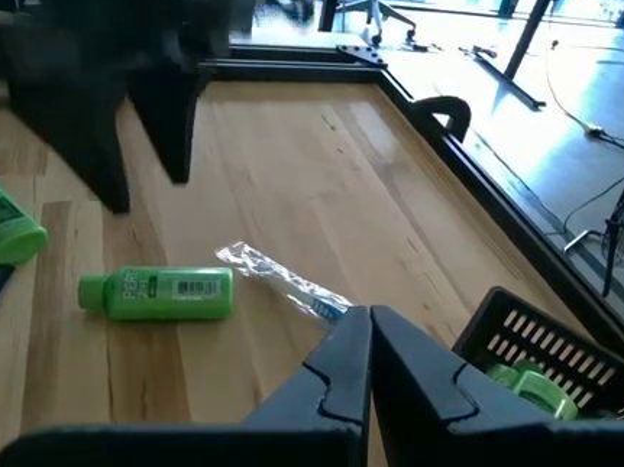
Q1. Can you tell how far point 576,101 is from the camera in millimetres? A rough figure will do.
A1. ~3014 mm

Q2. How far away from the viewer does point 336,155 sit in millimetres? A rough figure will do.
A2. ~513 mm

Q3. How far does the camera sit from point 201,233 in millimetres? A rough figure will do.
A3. ~389 mm

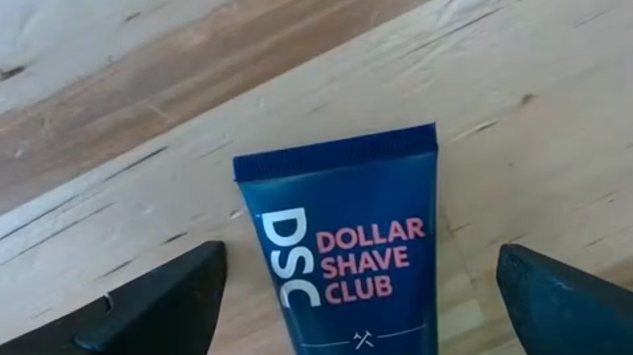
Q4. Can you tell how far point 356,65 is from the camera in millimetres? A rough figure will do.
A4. ~96 mm

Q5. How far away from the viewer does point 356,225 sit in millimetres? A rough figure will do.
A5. ~94 mm

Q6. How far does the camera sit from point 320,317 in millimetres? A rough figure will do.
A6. ~96 mm

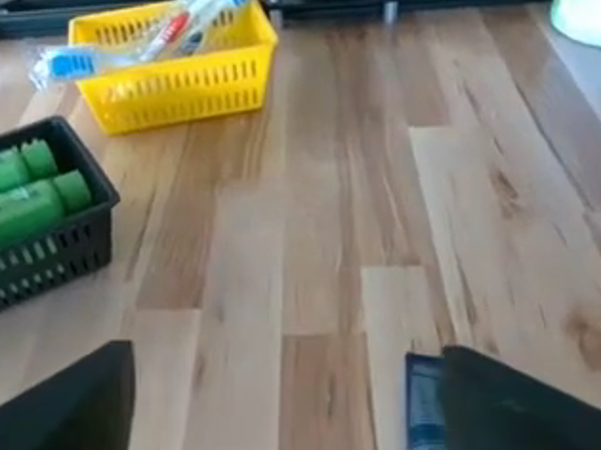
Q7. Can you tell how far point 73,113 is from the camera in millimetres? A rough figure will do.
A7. ~505 mm

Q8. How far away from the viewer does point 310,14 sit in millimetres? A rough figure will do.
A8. ~611 mm

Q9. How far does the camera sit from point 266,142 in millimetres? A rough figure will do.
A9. ~460 mm

